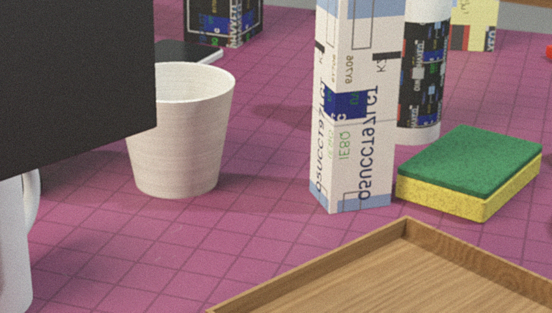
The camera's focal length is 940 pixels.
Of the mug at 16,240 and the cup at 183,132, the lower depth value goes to the mug.
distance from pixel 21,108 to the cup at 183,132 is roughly 23.1 cm
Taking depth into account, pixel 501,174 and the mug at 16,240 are 34.4 cm apart.
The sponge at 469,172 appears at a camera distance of 67.9 cm.
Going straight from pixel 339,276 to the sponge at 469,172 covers 15.0 cm.
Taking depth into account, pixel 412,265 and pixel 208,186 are 17.4 cm apart.
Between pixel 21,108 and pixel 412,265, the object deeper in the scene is pixel 412,265.
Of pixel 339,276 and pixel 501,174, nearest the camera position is pixel 339,276.
